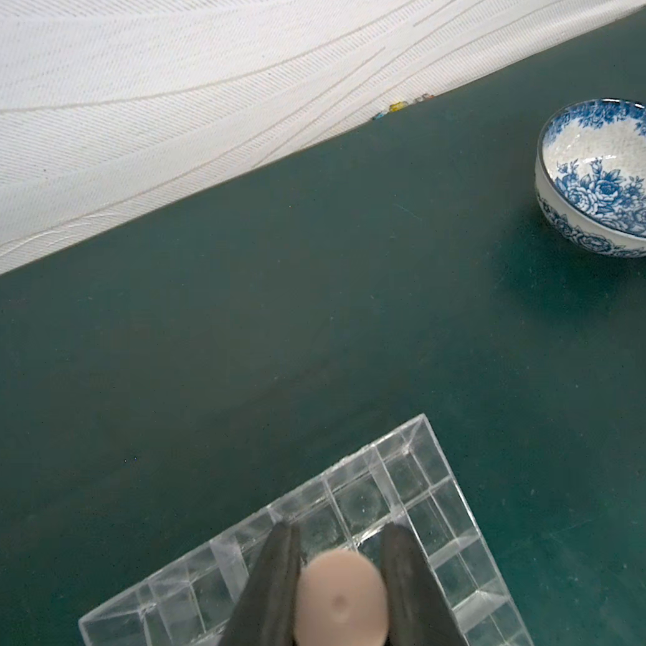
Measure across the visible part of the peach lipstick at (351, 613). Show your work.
Actual span: about 1.5 cm
Edges: (296, 612), (388, 615)
Span in the image = sqrt((388 - 296)^2 + (615 - 612)^2) = 92 px
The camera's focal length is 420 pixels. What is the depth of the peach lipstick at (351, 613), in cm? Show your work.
Depth = focal length * actual span / span in the image = 420 * 1.5 / 92 = 6.8 cm
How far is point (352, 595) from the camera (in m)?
0.07
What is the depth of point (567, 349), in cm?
26.4
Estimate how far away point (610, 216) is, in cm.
28.1
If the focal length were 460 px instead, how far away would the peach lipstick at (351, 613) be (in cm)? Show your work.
Depth = focal length * actual span / span in the image = 460 * 1.5 / 92 = 7.5 cm
